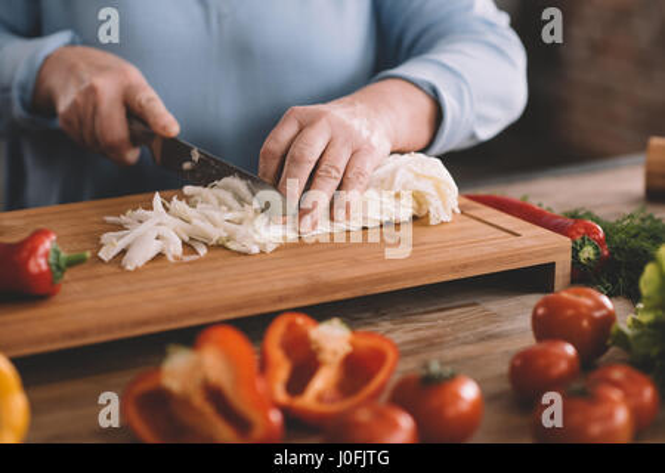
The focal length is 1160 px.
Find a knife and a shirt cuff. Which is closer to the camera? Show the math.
Knife: at (201, 164), depth ≈ 108.6 cm
Shirt cuff: at (444, 95), depth ≈ 119.5 cm
Comparison: 108.6 < 119.5
Closer: knife
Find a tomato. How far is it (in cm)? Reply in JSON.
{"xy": [588, 419], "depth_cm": 76.2}
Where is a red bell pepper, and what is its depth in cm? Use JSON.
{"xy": [204, 395], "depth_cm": 76.1}
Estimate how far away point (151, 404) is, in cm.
78.4
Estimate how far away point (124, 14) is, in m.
1.203
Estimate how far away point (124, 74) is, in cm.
110.1
